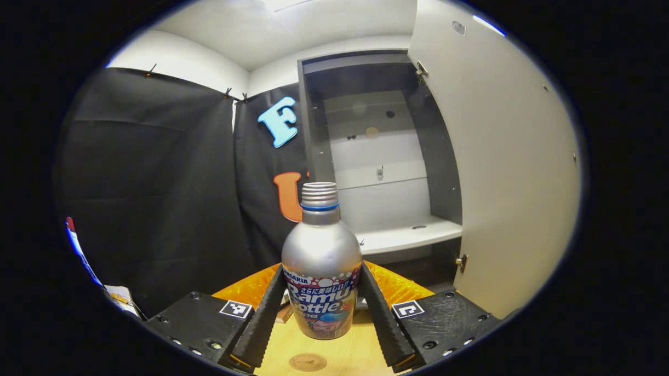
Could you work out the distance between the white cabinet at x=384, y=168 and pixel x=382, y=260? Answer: 15.2 inches.
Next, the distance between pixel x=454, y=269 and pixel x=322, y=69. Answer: 29.2 inches.
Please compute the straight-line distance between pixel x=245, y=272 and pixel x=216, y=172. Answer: 26.1 inches.
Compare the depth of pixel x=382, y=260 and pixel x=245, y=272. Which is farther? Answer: Pixel x=245, y=272.
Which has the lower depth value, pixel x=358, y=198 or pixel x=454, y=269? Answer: Pixel x=454, y=269.
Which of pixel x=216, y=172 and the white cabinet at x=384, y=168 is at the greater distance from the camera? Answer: Pixel x=216, y=172.
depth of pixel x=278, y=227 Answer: 34.4 inches.
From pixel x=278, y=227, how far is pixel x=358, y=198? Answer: 19.4 inches.
